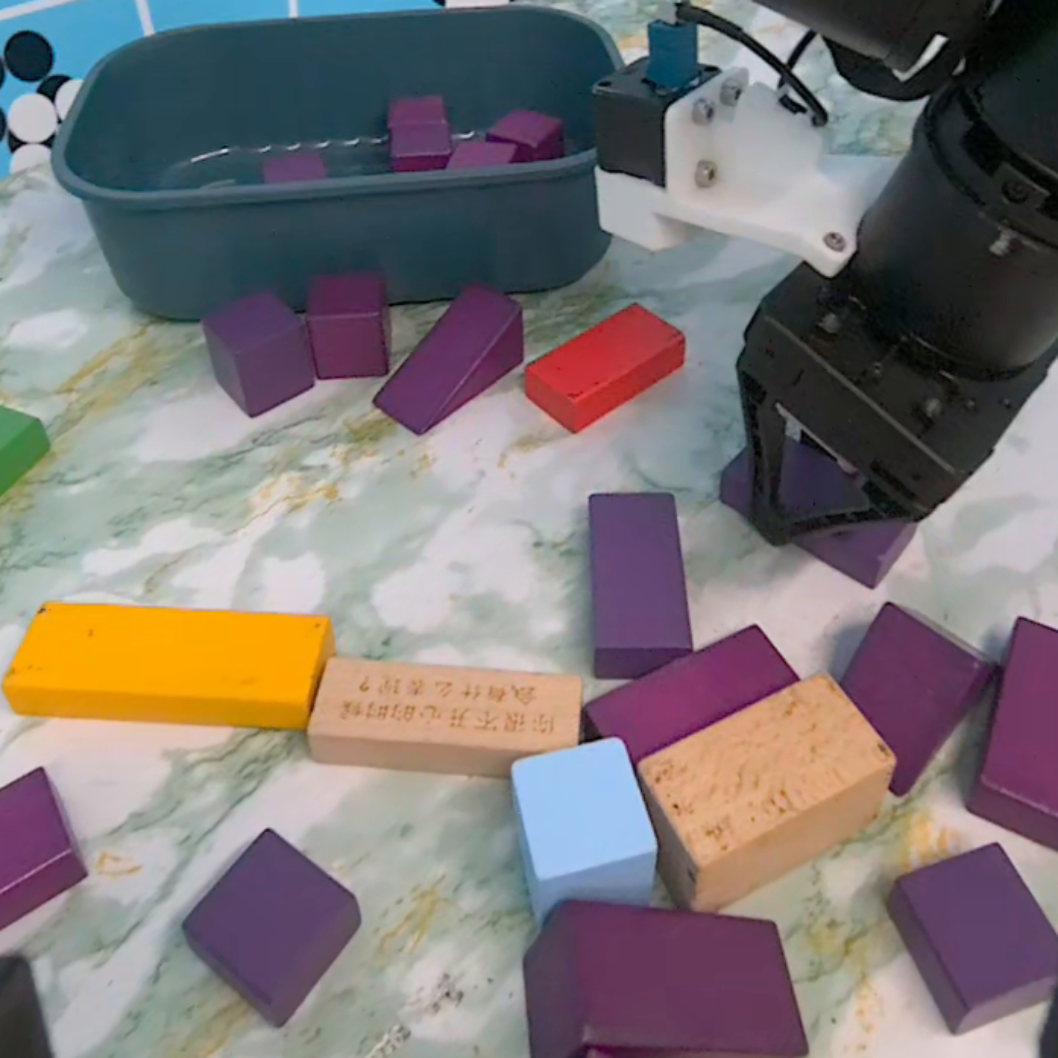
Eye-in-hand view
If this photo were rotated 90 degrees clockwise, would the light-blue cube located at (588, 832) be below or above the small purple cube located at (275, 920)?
below

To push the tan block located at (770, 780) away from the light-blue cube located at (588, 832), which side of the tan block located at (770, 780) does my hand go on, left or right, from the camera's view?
left

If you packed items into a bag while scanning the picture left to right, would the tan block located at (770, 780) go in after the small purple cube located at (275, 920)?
yes

